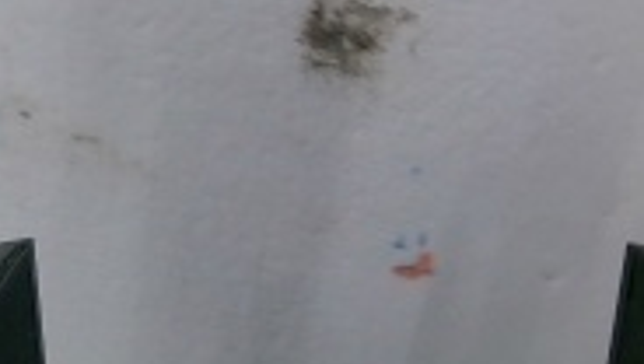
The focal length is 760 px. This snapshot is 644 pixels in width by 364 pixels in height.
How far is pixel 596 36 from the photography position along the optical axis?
156mm

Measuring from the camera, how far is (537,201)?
163mm

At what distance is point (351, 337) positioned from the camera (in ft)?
0.568

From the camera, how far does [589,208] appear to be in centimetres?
16.2

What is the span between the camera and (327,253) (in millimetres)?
170

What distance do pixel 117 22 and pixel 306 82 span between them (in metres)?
0.044

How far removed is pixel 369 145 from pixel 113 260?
66 mm

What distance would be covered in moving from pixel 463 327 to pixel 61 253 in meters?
0.096

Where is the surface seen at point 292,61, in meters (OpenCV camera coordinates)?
(-0.007, -0.025, 0.164)

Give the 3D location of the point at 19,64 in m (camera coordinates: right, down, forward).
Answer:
(-0.070, -0.027, 0.172)

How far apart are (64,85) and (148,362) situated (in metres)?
0.069

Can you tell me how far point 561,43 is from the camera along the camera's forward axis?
6.17 inches

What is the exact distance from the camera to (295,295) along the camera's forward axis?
0.567 ft

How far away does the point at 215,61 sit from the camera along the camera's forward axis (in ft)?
0.545

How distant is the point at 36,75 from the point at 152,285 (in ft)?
0.182

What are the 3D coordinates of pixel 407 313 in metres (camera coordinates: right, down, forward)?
(0.019, 0.030, 0.171)

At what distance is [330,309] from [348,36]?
60 millimetres

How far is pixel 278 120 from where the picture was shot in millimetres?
166
